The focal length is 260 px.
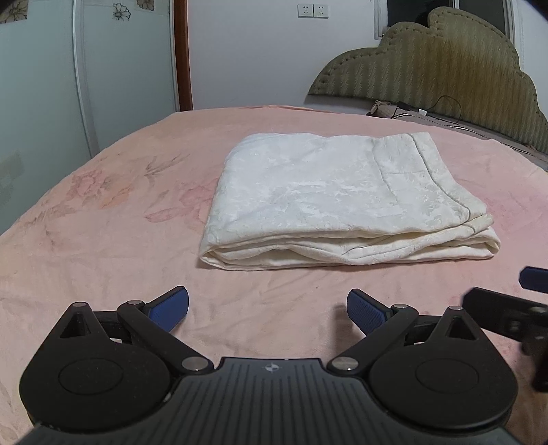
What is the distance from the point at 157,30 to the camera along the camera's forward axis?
3.263 ft

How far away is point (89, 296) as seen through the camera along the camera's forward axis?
0.154 m

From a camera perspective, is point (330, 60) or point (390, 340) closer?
point (390, 340)

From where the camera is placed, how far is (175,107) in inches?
55.56

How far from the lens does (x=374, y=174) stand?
0.900ft

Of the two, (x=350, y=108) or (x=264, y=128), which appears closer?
(x=264, y=128)

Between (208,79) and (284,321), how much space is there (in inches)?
65.21

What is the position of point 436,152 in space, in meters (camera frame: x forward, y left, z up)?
(0.280, -0.220, 0.101)

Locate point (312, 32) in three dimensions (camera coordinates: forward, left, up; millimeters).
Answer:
(1164, -240, 1154)

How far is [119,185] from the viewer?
29.8 cm

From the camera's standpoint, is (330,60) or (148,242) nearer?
(148,242)

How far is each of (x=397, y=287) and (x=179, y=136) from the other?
1.524ft

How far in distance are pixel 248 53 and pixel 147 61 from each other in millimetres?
611

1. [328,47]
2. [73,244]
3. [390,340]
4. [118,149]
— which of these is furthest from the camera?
[328,47]

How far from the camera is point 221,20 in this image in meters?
1.162

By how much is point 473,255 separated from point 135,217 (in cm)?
34.4

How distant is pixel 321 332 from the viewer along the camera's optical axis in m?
0.147

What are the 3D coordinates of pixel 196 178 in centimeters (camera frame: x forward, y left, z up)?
(31.5, 9.7, 6.4)

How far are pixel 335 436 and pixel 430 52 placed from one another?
1.743 m

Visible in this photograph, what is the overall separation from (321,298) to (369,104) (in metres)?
1.530

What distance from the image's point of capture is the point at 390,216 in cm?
19.3

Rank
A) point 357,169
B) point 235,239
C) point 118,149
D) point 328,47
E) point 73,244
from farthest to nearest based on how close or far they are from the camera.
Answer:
point 328,47
point 118,149
point 357,169
point 73,244
point 235,239

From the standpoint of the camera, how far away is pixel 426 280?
0.577 feet
